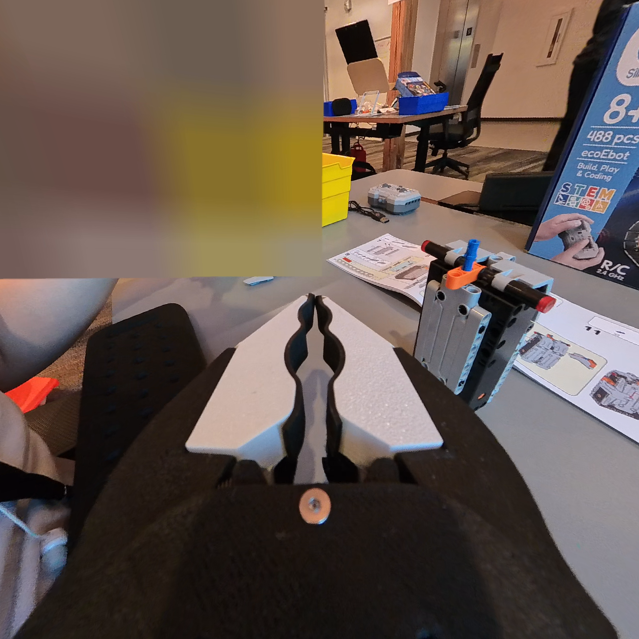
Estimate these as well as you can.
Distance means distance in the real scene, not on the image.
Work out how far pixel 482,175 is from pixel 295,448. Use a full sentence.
Between pixel 482,175 and pixel 295,448, the distance is 3936 mm.
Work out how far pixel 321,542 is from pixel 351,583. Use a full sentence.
Between pixel 321,542 and pixel 351,583, the distance is 7 mm.
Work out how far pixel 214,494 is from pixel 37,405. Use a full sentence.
Between pixel 214,494 and pixel 37,405, the distance is 1465 mm.
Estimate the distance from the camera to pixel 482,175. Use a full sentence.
The z-distance from the camera to pixel 482,175 is 3087 mm.
